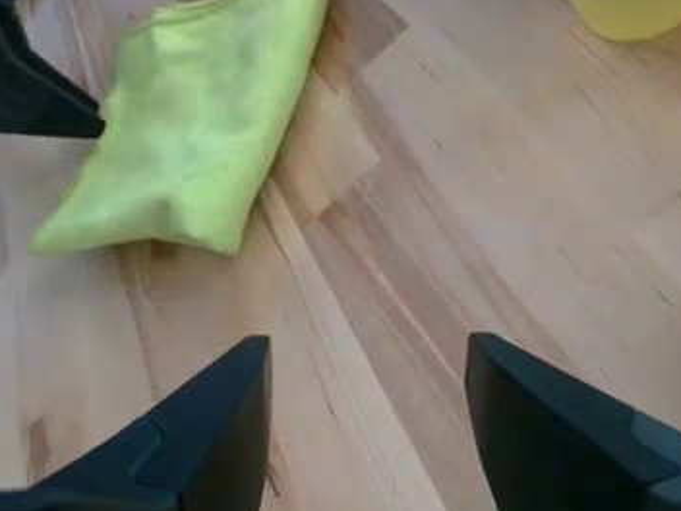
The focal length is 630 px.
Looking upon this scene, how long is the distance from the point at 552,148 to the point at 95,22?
38.6cm

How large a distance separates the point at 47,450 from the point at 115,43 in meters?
0.280

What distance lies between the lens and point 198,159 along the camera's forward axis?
28.4cm

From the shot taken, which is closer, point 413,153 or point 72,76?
point 413,153

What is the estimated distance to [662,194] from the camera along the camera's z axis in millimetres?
185

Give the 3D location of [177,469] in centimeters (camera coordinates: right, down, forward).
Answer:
(-1.6, 2.1, 6.1)

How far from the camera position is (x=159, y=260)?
0.994ft

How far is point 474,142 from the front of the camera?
0.751 ft

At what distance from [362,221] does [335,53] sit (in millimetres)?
97

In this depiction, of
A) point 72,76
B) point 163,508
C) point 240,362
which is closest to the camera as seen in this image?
point 163,508

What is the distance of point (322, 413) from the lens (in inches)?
8.59

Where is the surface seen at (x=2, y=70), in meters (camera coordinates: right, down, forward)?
(-0.150, -0.082, 0.270)

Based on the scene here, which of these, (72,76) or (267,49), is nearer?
(267,49)

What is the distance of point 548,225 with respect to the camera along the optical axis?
0.201 metres

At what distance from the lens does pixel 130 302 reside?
0.992 ft

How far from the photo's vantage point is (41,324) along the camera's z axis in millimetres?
339

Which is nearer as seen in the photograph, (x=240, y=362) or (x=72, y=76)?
(x=240, y=362)

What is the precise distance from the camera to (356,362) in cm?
21.8

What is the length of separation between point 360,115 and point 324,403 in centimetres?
12.2

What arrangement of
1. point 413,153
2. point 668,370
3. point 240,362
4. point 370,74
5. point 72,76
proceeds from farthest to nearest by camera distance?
point 72,76 → point 370,74 → point 413,153 → point 668,370 → point 240,362

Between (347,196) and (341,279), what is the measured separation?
36mm

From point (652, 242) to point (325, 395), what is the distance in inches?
4.51

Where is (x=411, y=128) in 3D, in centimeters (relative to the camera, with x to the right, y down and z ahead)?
(2.7, -5.0, 24.9)
